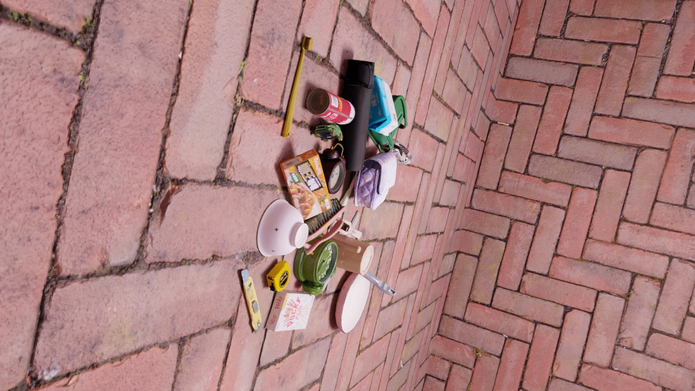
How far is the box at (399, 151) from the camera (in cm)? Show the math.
Edges: (394, 141), (410, 163)
Real size across the line of sight: about 8.0 cm
Apparent size = sqrt((410 - 394)^2 + (163 - 141)^2) = 27 px
Focal length: about 500 px
Distance = focal length * real size / apparent size = 500 * 8.0 / 27 = 148.1 cm
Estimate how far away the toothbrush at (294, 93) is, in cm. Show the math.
Edges: (308, 36), (285, 137)
Real size across the line of sight: about 19.2 cm
Apparent size = sqrt((308 - 285)^2 + (137 - 36)^2) = 104 px
Distance = focal length * real size / apparent size = 500 * 19.2 / 104 = 92.3 cm
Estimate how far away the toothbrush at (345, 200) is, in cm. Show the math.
Edges: (353, 173), (349, 231)
Real size across the line of sight: about 14.5 cm
Apparent size = sqrt((353 - 349)^2 + (231 - 173)^2) = 58 px
Distance = focal length * real size / apparent size = 500 * 14.5 / 58 = 125.0 cm
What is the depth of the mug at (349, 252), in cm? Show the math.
Edges: (329, 240), (373, 253)
Real size across the line of sight: about 11.3 cm
Apparent size = sqrt((373 - 329)^2 + (253 - 240)^2) = 46 px
Distance = focal length * real size / apparent size = 500 * 11.3 / 46 = 122.8 cm
